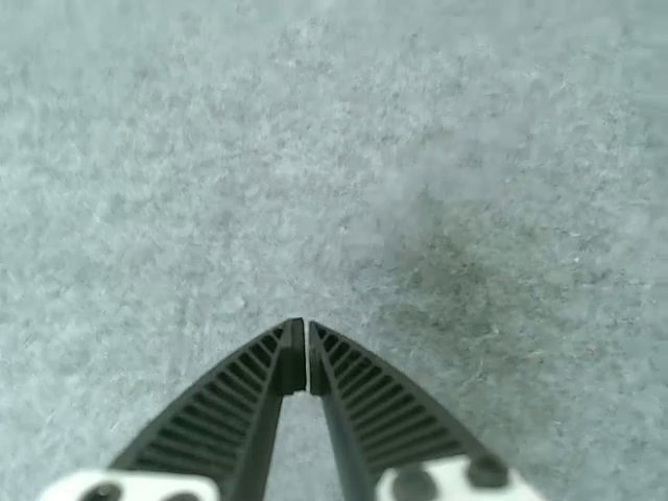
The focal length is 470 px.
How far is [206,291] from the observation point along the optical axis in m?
0.292

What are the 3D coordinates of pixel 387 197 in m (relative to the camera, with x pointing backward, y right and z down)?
(-0.315, 0.037, -0.036)

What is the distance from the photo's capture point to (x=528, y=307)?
29.8cm

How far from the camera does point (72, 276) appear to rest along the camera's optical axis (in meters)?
0.292

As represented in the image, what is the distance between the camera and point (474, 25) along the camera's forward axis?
0.357 meters

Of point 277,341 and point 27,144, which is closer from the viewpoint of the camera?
point 277,341

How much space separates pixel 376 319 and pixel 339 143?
0.406 feet

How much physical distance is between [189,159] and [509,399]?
0.254 meters

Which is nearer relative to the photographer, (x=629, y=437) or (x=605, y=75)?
(x=629, y=437)

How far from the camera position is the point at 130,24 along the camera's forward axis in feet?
1.129

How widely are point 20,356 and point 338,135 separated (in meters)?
0.241

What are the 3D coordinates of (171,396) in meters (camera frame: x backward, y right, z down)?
(-0.274, -0.093, 0.084)

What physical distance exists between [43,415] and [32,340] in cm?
4.4

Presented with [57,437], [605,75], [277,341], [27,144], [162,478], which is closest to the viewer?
[162,478]

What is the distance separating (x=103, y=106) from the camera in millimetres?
325

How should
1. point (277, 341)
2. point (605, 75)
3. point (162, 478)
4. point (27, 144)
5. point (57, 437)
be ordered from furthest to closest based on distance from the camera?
point (605, 75)
point (27, 144)
point (57, 437)
point (277, 341)
point (162, 478)

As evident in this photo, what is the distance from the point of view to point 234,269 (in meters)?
0.297

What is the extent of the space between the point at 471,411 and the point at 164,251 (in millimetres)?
211

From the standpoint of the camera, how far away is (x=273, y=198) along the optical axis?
312 mm

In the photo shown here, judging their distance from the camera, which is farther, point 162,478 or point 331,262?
point 331,262

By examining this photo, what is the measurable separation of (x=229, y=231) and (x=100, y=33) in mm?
179

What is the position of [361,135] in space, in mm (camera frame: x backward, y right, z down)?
(-328, 20, -81)

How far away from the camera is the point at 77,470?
0.260m
